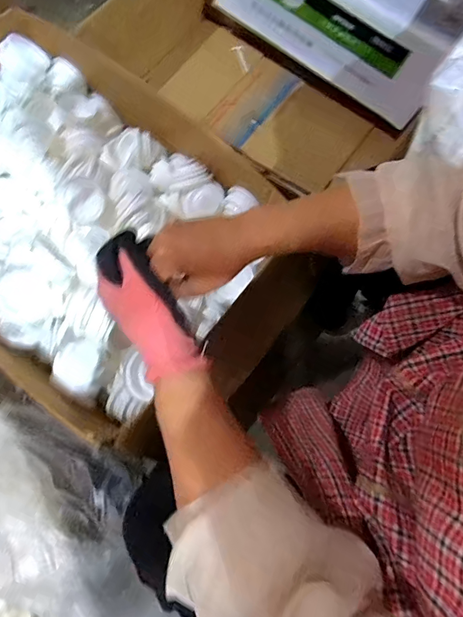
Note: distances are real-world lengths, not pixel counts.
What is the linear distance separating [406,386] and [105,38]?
1176 millimetres

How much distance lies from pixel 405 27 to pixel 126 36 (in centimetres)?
73.6

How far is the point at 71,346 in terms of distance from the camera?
61.2cm

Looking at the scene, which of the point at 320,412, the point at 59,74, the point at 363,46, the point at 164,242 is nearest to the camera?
the point at 164,242

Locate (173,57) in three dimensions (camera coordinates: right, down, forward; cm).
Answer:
(-17.3, -74.7, 106.6)

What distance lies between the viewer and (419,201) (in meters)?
0.343

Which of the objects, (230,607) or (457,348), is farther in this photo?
(457,348)

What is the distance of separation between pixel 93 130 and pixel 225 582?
29.25 inches

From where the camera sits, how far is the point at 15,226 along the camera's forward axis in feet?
2.337

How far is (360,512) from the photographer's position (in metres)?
0.417

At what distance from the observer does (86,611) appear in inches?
17.87

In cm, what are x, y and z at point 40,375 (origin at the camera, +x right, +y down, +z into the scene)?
(-28.1, 9.2, 58.1)

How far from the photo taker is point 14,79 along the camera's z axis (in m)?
0.675

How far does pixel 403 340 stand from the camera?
1.529 feet

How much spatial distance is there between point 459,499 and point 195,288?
9.60 inches

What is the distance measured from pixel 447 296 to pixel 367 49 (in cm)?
69.4

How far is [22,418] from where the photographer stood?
49.1 centimetres

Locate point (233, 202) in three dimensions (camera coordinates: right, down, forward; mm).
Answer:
(1, -187, 665)

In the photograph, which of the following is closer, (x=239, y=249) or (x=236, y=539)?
(x=236, y=539)

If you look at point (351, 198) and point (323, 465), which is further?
point (323, 465)

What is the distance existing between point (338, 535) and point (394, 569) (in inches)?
3.28

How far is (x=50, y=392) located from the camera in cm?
55.5

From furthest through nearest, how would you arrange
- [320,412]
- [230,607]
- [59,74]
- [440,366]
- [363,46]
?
1. [363,46]
2. [59,74]
3. [320,412]
4. [440,366]
5. [230,607]
